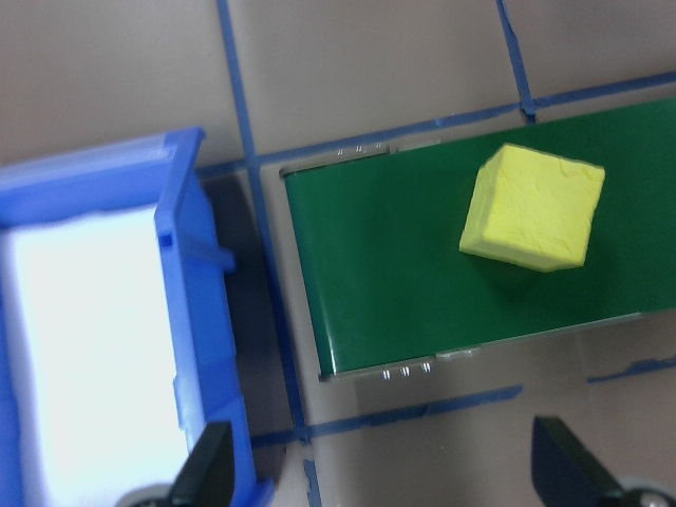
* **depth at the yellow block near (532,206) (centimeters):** 29
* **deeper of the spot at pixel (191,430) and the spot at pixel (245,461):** spot at pixel (245,461)
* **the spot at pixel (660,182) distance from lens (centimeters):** 34
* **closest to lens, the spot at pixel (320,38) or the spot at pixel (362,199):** spot at pixel (362,199)
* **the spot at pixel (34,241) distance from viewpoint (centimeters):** 39
